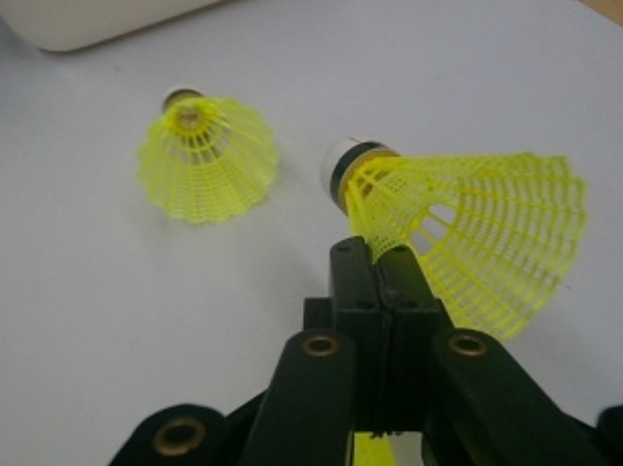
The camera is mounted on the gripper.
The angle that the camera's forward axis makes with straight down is 31°.
